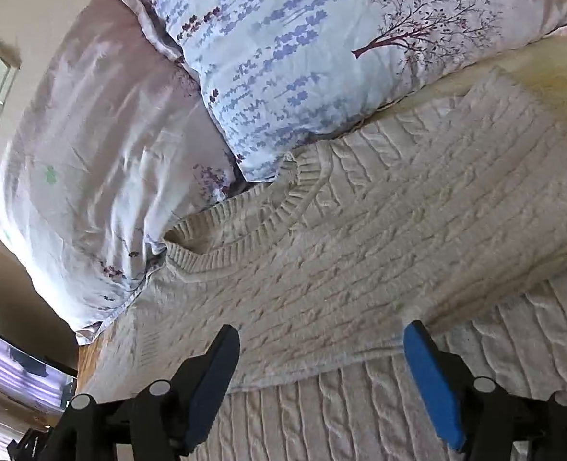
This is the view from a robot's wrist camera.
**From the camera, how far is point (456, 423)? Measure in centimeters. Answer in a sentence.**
Along the camera's viewing axis, point (456, 423) is 5.4 cm out.

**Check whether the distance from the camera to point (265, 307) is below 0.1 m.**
No

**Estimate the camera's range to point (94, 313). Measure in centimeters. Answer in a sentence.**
The depth of point (94, 313) is 38.3 cm.

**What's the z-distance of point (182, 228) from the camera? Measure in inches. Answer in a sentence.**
The distance between the lens and point (182, 228) is 12.4 in.

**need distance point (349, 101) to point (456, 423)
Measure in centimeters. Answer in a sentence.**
Point (456, 423) lies at a distance from point (349, 101) of about 22.3 cm.

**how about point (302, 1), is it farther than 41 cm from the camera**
No

